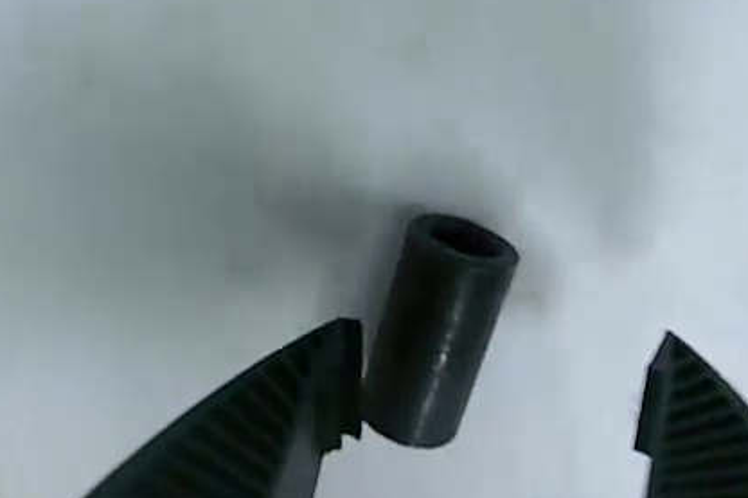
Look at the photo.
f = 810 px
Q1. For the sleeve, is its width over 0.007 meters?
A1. yes

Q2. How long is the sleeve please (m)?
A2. Maybe 0.036 meters.

